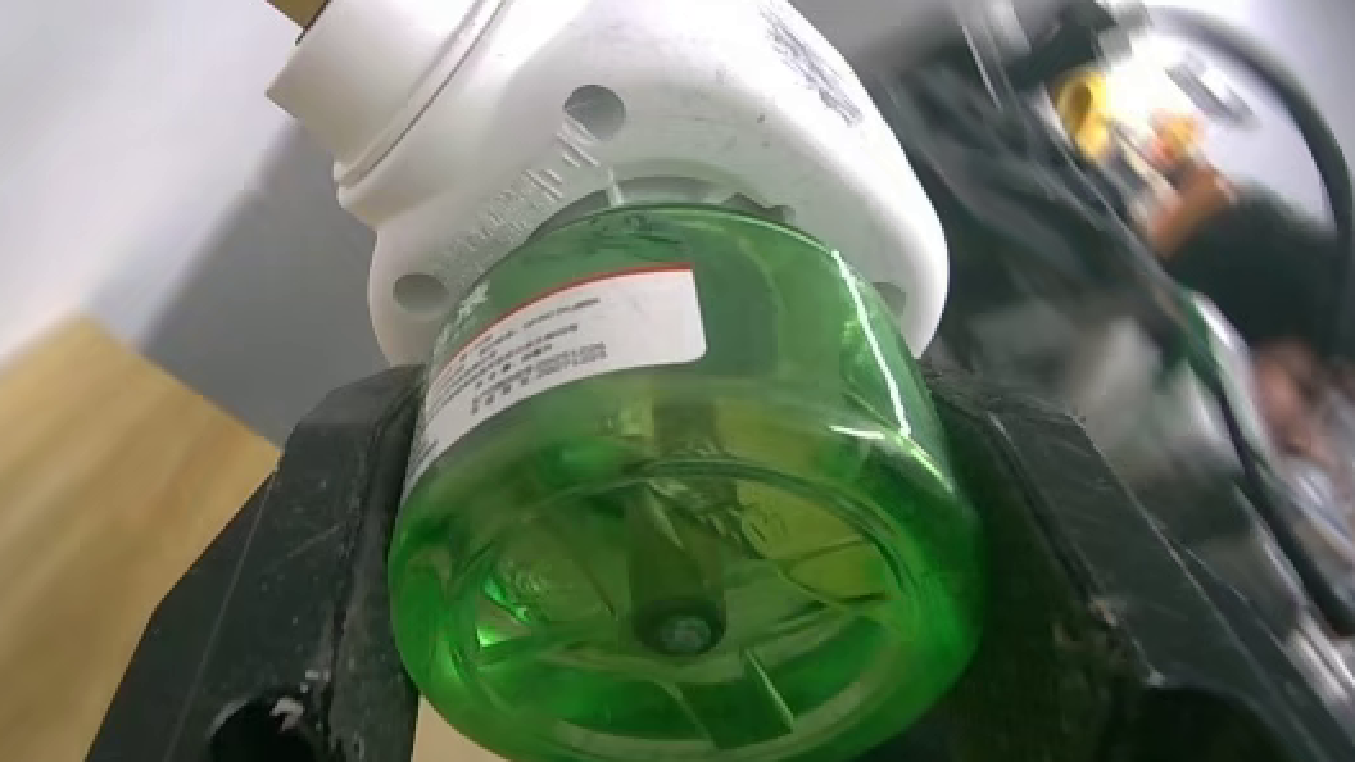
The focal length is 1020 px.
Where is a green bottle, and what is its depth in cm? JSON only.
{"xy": [691, 519], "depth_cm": 6.6}
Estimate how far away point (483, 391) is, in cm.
7.1
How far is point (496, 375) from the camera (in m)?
0.071
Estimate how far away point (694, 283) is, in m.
0.074
